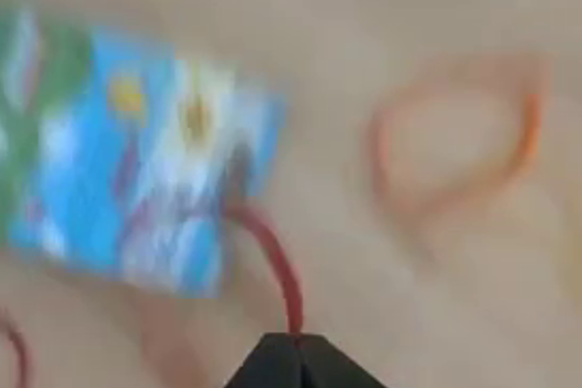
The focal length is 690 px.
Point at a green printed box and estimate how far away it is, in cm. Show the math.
Location: (84, 154)
Endpoints: (53, 259), (126, 34)
Size in pixels = √((126 - 53)² + (259 - 34)²) = 237 px
Actual size ≈ 7.5 cm
Distance from the camera = focal length · actual size / size in pixels = 690 · 7.5 / 237 = 21.8 cm
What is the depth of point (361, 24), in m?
0.250
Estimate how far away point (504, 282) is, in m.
0.252
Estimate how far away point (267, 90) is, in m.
0.249
